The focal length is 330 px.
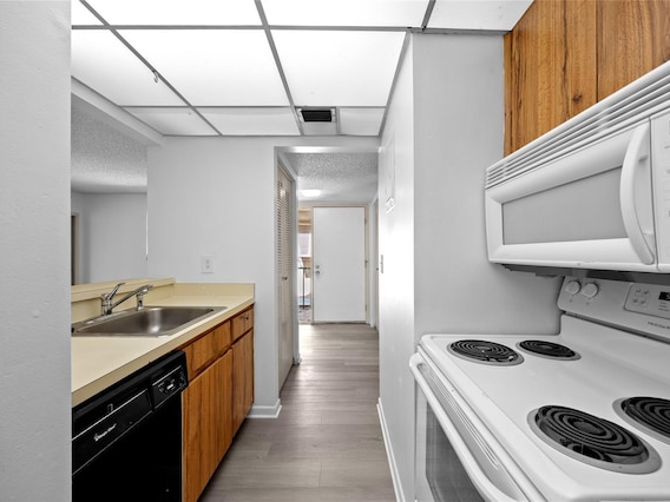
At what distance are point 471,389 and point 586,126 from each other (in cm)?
67

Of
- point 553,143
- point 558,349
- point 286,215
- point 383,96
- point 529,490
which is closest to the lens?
point 529,490

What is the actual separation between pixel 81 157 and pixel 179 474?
2.99 m

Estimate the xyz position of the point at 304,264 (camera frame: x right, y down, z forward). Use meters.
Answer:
(-0.69, 0.32, 7.64)

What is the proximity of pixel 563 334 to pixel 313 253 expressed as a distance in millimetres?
4477

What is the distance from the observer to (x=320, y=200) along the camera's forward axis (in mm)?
5340

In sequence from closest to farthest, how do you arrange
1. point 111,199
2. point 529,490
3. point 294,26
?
point 529,490
point 294,26
point 111,199

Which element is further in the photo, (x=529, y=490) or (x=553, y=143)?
(x=553, y=143)

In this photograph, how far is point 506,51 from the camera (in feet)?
4.18

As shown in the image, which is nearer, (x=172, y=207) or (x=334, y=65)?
(x=334, y=65)

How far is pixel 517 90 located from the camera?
1.19m

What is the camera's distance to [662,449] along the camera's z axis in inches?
21.6

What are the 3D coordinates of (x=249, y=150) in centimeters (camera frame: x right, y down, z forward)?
(-64, -76, 249)

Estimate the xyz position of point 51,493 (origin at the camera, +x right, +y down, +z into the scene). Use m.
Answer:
(-0.50, 0.43, 0.60)

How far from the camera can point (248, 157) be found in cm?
249

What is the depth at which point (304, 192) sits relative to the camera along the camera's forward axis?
471 cm

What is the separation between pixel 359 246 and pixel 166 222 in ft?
11.3

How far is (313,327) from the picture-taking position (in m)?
5.33

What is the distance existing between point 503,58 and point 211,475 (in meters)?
2.35

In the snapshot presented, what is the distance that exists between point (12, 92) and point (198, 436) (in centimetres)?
149

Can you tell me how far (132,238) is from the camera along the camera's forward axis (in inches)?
195

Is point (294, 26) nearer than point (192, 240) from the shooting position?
Yes

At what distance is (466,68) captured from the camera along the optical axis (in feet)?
4.22
